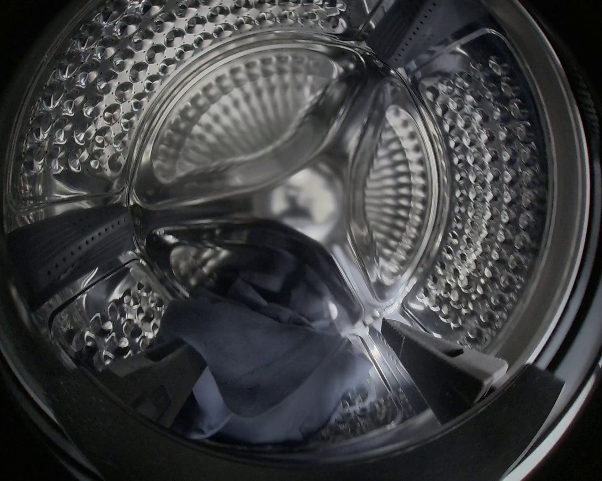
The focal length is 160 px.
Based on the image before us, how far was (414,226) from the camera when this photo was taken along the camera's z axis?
0.24 m

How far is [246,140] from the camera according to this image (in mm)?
156

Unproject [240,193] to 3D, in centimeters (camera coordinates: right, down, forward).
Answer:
(-6.9, -5.3, 17.8)

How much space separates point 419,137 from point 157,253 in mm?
429

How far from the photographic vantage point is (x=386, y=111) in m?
0.16

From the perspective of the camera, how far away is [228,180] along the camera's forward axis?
0.17 metres

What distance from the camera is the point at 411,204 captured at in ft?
0.77

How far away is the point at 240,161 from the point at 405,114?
0.757 feet

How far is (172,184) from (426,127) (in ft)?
1.17

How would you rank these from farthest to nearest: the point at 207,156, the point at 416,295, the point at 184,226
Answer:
the point at 416,295 > the point at 184,226 > the point at 207,156

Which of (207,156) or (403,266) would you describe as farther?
(403,266)

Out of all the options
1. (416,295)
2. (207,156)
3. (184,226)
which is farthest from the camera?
(416,295)

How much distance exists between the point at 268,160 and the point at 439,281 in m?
0.30

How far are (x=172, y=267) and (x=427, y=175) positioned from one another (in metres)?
0.42

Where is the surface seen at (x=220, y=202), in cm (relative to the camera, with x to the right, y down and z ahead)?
(-9.7, -4.5, 18.1)

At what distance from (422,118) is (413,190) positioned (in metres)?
0.11

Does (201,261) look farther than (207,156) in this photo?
Yes

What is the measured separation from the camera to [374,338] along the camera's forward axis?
0.753 feet

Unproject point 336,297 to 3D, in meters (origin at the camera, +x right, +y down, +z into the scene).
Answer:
(0.057, 0.093, 0.248)

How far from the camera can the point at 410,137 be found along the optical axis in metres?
0.19

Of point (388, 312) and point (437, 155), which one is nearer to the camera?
point (437, 155)

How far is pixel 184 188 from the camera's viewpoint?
0.17m

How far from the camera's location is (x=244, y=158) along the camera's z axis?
164 millimetres
